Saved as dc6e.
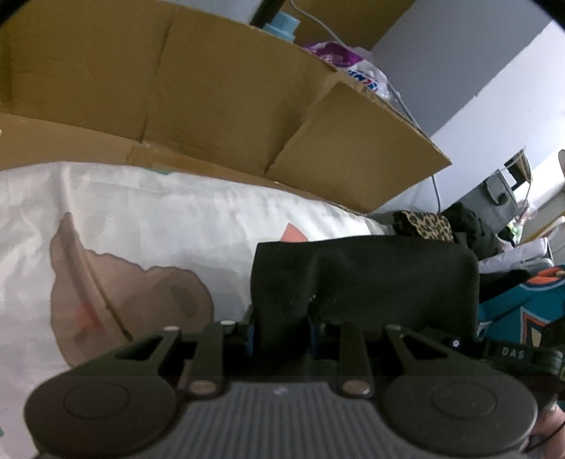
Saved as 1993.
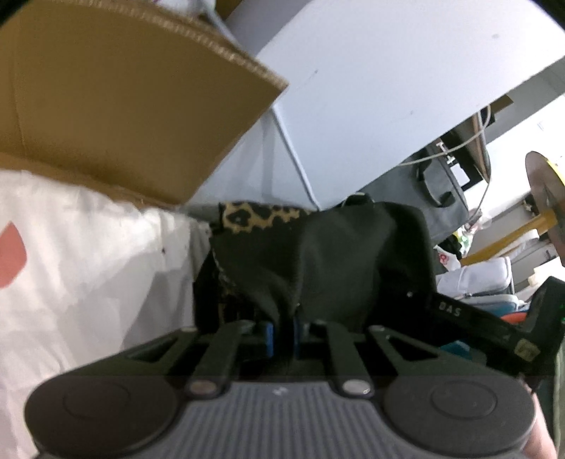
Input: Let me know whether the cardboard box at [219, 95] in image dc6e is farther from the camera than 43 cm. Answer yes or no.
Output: no
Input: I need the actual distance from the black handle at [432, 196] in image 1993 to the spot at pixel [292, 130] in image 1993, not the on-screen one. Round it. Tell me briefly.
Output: Best guess: 46 cm.
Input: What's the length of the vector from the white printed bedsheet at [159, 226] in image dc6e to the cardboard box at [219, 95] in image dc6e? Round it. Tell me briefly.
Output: Close to 18 cm.
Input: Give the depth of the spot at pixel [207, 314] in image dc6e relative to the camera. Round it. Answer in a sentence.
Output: It's about 26 cm away.
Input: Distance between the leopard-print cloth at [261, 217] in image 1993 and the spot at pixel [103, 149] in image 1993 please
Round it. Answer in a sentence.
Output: I get 20 cm.
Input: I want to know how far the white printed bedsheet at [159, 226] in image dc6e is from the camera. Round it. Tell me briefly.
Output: Somewhere near 28 cm.
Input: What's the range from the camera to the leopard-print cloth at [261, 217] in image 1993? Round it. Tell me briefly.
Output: 29 cm, roughly.
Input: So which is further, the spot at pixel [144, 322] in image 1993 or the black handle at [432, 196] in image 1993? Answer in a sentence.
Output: The black handle at [432, 196] in image 1993 is deeper.
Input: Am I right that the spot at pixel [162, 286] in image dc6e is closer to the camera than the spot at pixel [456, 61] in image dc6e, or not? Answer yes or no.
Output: yes
